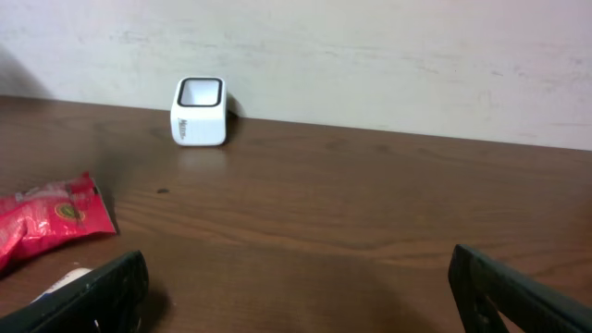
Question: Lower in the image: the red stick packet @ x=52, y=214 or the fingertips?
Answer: the fingertips

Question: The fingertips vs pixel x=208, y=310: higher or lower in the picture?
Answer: higher

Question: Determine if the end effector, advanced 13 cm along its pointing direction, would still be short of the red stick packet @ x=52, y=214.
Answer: yes

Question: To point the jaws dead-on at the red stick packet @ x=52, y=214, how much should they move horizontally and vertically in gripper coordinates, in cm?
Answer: left 23.6 cm and down 9.3 cm

